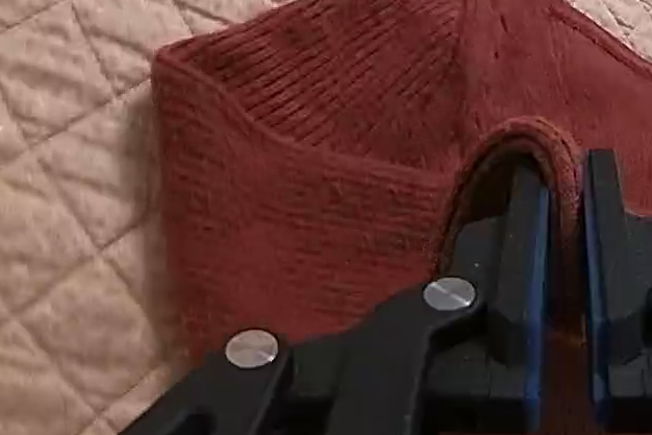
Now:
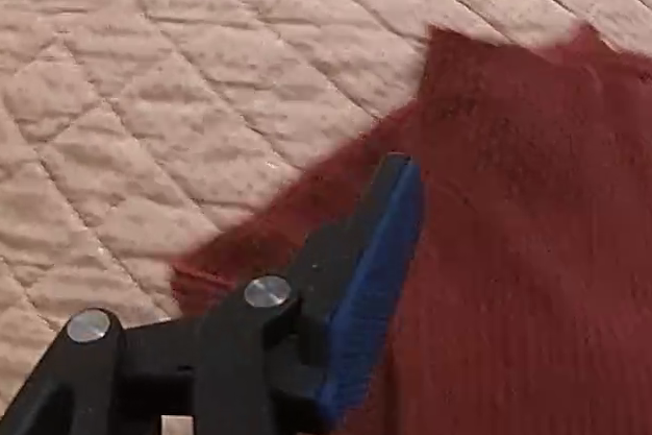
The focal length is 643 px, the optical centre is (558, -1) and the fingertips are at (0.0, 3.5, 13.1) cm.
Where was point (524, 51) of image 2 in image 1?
out of view
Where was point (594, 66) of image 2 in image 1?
[537, 0]
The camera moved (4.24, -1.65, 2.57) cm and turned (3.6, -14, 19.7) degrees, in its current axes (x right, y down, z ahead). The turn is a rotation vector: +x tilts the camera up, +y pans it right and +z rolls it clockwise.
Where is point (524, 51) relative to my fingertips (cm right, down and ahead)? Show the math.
In image 1: out of view, so can't triangulate
Depth by eye ~ 21.1 cm
Right of the camera = (x - centre x) * depth / focal length = (524 - 558) * 21.1 / 643 = -1.1 cm
Down from the camera = (y - centre y) * depth / focal length = (51 - (-1)) * 21.1 / 643 = 1.7 cm
From the fingertips = (right, down, depth) - fingertips = (-1.1, 1.7, 21.1) - (0.0, 3.5, 13.1) = (-1.1, -1.8, 8.0) cm
Between the fingers? no
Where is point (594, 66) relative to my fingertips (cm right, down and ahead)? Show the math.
In image 1: (537, 0)
Lens distortion: small
With the camera's turn undone = (537, 0) rotated by (-3.6, 14, -19.7) degrees = (702, 20)
Parallax in x = 702 - 594 = 108 px
Pixels from centre = 702 - 558 = 144 px
Depth = (focal length * move right - pixels from centre * move ahead) / parallax = (643 * 4.24 - 144 * 2.57) / 108 = (2726.32 - 370.08) / 108 = 2356.24 / 108 = 21.8 cm
Right of the camera = (x - centre x) * depth / focal length = (594 - 558) * 21.8 / 643 = 1.2 cm
Down from the camera = (y - centre y) * depth / focal length = (66 - (-1)) * 21.8 / 643 = 2.3 cm
From the fingertips = (right, down, depth) - fingertips = (1.2, 2.3, 21.8) - (0.0, 3.5, 13.1) = (1.2, -1.2, 8.7) cm
Between the fingers? no
